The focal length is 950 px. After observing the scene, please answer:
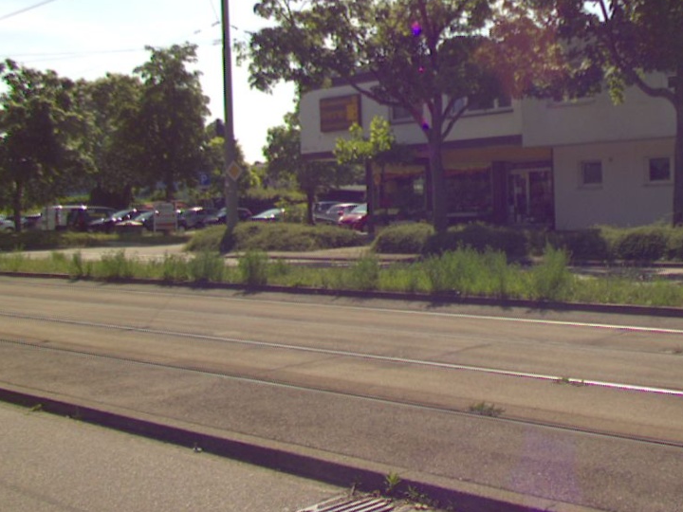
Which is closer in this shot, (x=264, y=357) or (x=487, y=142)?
(x=264, y=357)

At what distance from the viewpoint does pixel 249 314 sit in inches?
554

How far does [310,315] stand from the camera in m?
13.6

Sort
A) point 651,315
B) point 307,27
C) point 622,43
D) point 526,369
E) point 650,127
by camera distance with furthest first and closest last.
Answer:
point 650,127
point 307,27
point 622,43
point 651,315
point 526,369

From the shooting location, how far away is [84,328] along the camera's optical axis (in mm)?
13219

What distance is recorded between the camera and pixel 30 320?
1433 cm

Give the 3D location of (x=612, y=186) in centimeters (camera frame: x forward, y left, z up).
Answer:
(3295, -967, 241)

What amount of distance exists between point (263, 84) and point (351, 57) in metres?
2.74

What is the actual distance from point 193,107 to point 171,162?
119 inches

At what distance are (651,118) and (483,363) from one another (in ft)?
75.9

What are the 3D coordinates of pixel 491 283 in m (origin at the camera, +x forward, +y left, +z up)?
(13.32, -2.15, -0.37)

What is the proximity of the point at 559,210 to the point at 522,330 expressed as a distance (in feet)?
80.8

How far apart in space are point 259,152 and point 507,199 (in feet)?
119

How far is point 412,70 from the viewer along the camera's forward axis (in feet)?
86.8

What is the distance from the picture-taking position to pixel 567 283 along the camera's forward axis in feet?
43.1

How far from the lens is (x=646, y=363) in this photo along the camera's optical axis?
8.36 metres

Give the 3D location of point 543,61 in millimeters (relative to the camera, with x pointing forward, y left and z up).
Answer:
(29364, -6406, 6014)

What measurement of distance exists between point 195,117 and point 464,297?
37.1 metres

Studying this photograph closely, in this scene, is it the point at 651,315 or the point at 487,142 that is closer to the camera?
the point at 651,315

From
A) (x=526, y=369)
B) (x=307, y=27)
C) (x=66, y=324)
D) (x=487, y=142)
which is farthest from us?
(x=487, y=142)

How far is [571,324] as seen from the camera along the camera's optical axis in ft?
37.0

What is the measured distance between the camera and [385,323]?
12.2 m

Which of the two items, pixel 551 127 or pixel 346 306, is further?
pixel 551 127
